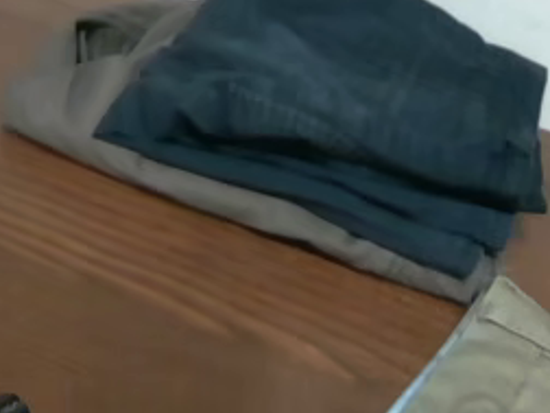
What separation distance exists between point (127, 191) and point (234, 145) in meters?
0.069

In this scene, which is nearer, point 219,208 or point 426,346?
point 426,346

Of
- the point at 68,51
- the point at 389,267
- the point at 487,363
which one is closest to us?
the point at 487,363

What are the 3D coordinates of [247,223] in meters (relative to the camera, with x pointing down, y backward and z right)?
(0.009, -0.392, -0.013)

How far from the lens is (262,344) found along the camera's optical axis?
0.333 m

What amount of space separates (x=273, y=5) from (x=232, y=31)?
0.049 meters

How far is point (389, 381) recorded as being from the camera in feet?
1.075

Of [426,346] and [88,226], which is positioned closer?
[426,346]

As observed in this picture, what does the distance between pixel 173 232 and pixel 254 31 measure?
0.127m

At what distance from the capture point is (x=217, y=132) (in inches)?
14.93

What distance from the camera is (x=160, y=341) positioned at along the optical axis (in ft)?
1.064

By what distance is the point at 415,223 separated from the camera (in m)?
0.375

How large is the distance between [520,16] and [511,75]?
0.255 feet

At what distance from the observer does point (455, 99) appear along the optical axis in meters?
0.440

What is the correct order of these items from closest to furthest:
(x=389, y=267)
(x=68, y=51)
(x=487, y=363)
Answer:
1. (x=487, y=363)
2. (x=389, y=267)
3. (x=68, y=51)

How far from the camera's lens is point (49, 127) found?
0.407 metres

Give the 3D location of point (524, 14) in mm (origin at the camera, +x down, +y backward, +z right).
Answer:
(-151, -532, 196)

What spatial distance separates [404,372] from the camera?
13.11 inches

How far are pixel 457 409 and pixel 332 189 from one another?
13.1cm

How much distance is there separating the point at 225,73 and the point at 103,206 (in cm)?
9.6

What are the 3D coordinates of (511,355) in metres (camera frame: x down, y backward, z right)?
(0.074, -0.344, 0.118)

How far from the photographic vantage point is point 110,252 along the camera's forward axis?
365 millimetres

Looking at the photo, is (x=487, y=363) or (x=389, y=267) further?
(x=389, y=267)
